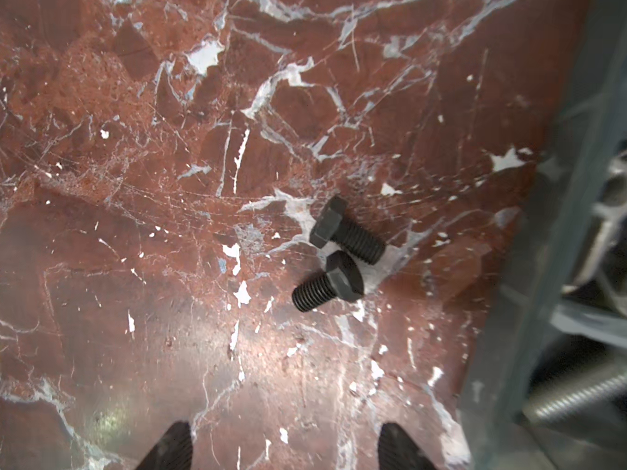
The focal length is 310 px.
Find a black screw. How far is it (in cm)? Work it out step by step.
Position in the image: (337, 228)
Endpoints: (319, 216), (382, 253)
Span in the image = √((382 − 319)² + (253 − 216)²) = 73 px
Physical span ≈ 3.4 cm
Depth = focal length × physical span / span in the image = 310 × 3.4 / 73 = 14.4 cm
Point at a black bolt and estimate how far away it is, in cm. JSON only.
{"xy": [340, 282], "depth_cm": 14.2}
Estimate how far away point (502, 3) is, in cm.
13.1
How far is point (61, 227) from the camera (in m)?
0.21
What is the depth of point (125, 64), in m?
0.18
